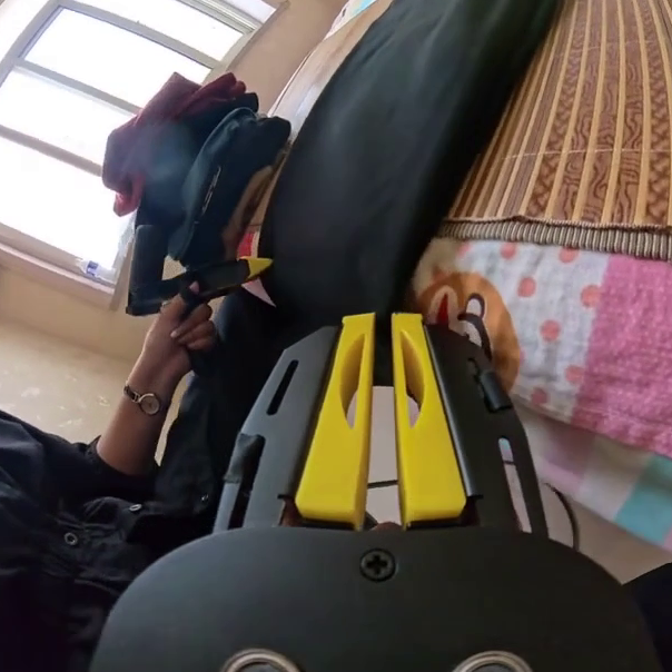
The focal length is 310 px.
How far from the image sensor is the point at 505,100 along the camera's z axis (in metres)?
0.167

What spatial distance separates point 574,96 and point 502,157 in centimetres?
6.7

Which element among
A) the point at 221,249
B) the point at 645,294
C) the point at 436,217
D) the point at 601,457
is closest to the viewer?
the point at 645,294

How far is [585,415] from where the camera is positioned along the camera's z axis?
0.380ft

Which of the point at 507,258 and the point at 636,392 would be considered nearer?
the point at 636,392

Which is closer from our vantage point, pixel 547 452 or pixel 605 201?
pixel 605 201

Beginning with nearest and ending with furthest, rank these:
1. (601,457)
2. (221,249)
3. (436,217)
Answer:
(601,457) → (436,217) → (221,249)

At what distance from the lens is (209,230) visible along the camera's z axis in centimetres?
63.5

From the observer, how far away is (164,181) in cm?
56.8

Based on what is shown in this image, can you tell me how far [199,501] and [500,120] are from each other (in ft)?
1.659

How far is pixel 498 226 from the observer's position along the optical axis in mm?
148

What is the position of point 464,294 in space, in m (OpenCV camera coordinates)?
(0.075, -0.024, 0.170)

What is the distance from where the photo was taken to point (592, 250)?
0.339 ft

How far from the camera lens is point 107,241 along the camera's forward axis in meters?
1.693

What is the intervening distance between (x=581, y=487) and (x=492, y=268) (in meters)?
0.144

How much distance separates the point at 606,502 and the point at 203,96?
87.3 cm

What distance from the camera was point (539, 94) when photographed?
142 millimetres

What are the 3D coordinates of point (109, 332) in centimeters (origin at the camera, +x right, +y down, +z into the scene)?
(-147.5, -1.2, 173.8)

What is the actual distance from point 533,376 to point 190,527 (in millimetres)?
417

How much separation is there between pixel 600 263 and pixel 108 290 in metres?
2.208

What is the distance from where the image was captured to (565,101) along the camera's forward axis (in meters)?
0.124

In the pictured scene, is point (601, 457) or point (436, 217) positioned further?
point (436, 217)

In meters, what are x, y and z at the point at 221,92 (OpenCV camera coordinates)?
(-0.276, -0.542, 0.553)
